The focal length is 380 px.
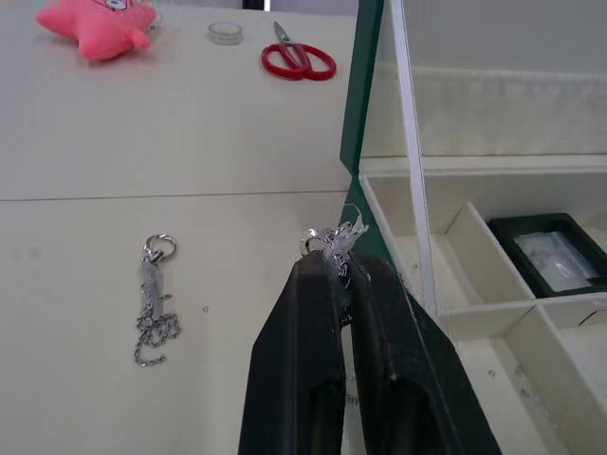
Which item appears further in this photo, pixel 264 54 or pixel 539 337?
pixel 264 54

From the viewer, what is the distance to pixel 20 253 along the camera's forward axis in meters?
0.224

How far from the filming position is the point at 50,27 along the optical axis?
37.9 centimetres

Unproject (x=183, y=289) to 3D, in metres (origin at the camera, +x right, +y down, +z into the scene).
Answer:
(-0.070, 0.037, 0.219)

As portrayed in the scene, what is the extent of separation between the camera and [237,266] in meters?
0.235

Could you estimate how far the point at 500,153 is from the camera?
0.846 feet

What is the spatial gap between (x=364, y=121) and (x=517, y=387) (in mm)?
164

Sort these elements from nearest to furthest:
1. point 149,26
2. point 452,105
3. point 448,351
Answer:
point 448,351 → point 452,105 → point 149,26

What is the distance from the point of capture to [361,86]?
0.648 ft

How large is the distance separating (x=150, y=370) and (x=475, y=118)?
0.797ft

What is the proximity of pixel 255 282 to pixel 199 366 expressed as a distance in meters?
0.058

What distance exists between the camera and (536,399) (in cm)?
19.3

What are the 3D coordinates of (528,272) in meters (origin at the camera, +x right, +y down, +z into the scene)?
(0.141, 0.028, 0.230)

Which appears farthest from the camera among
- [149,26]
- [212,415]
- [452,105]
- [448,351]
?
[149,26]

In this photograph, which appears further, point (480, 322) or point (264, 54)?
point (264, 54)

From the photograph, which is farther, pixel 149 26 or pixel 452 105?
pixel 149 26

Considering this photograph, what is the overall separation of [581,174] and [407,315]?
0.850ft

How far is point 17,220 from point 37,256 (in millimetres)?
38

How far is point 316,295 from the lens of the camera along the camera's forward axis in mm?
75

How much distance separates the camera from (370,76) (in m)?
0.192

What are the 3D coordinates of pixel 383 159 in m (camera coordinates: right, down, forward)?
(0.051, -0.043, 0.239)

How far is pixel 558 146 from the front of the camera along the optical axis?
0.265 meters
